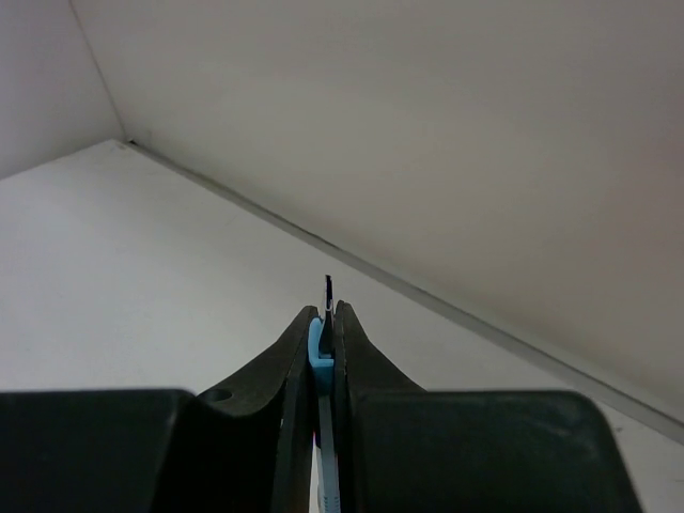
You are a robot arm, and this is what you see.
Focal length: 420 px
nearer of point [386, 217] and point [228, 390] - point [228, 390]
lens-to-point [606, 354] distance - 41 cm
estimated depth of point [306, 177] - 58 cm
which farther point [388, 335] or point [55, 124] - point [55, 124]
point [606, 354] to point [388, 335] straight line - 22 cm
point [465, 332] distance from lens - 47 cm
